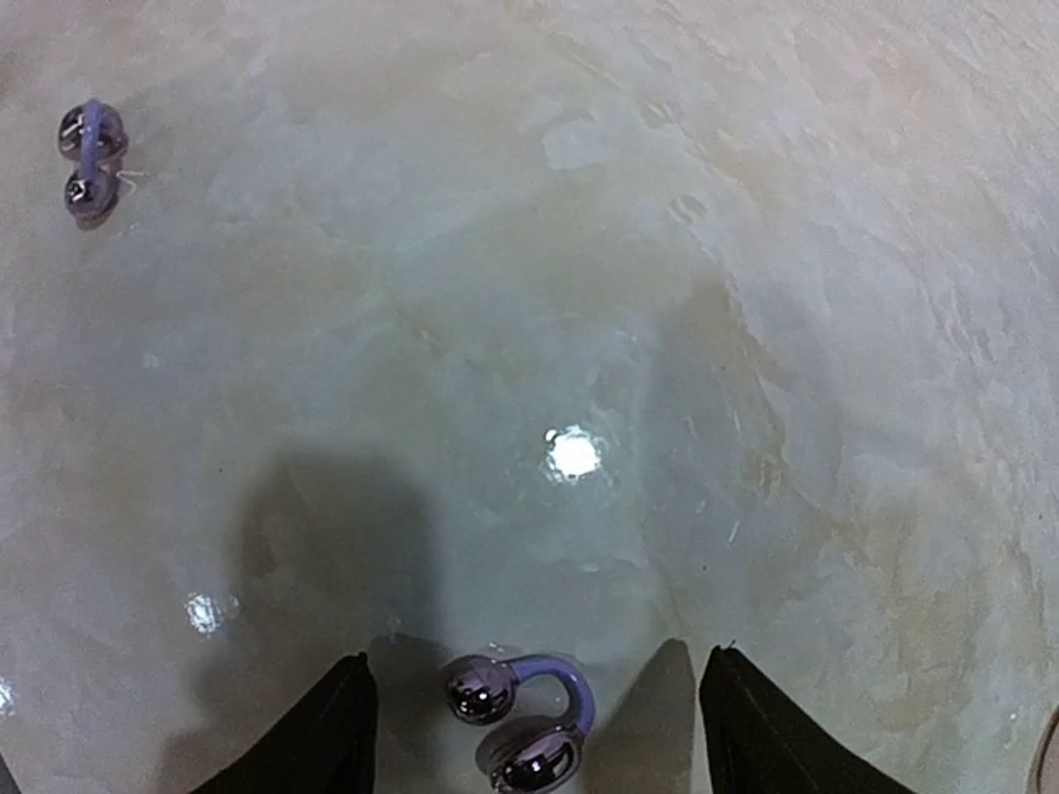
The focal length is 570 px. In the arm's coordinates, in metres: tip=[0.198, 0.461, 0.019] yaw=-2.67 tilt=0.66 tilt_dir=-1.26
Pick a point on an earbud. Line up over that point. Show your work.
Earbud: pixel (527, 756)
Going straight down, the gripper lands at: (534, 676)
Error right in the image: about -0.003 m
Error up in the image: about -0.013 m
Image right, in the arm's axes = (cos(yaw), sin(yaw)) = (cos(-2.67), sin(-2.67)) = (-0.891, -0.454)
Image up, in the arm's axes = (-sin(yaw), cos(yaw)) = (0.454, -0.891)
Move = error right * image right + error up * image up = -0.003 * (-0.891, -0.454) + (-0.013) * (0.454, -0.891) = (-0.003, 0.013) m
New position = tip + move = (0.198, 0.461) + (-0.003, 0.013) = (0.195, 0.474) m
Length of the move = sqrt((-0.003)^2 + 0.013^2) = 0.013 m
Lined up to begin with (within 0.02 m)? 0.013 < 0.02, so yes
